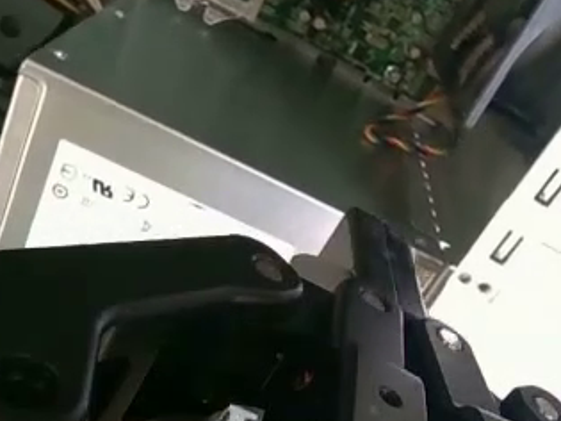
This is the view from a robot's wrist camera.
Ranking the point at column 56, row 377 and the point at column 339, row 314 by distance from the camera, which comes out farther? The point at column 339, row 314.
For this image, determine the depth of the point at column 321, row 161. 24.8 cm.
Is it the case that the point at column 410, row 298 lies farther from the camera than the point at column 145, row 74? No.
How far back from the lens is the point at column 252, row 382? 11.0 cm.
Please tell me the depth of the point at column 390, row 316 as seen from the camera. 11.5 cm.
